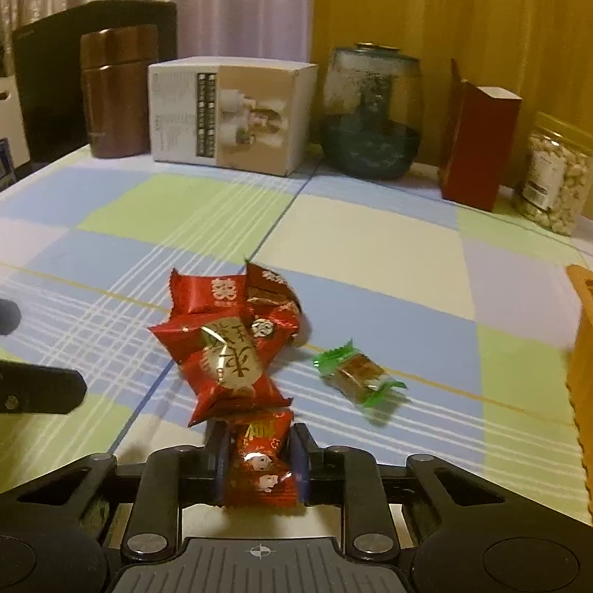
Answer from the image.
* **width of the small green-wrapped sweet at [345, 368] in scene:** 2.2cm
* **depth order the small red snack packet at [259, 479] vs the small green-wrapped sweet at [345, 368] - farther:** the small green-wrapped sweet
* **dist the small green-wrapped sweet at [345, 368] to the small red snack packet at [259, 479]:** 8.2cm
